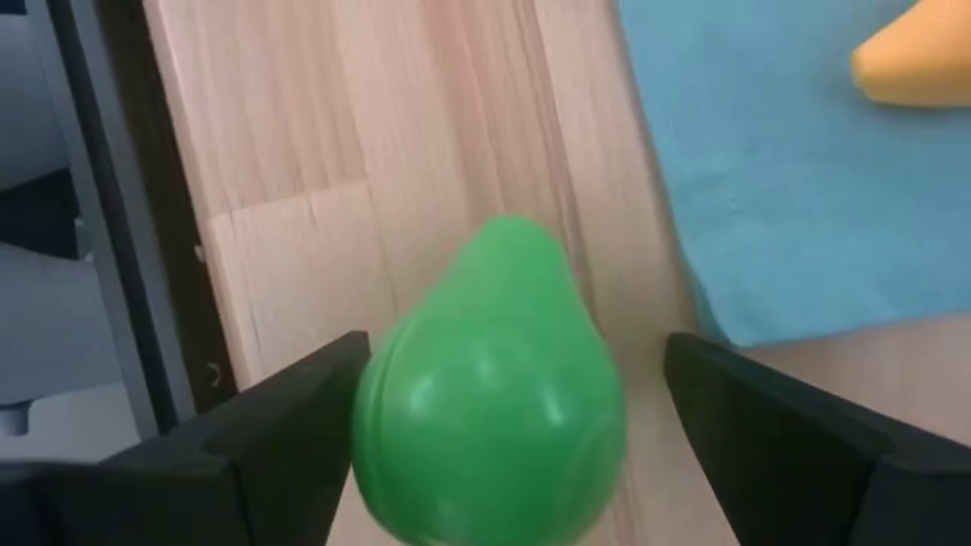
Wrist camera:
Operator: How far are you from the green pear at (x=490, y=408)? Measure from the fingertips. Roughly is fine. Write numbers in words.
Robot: Three centimetres.
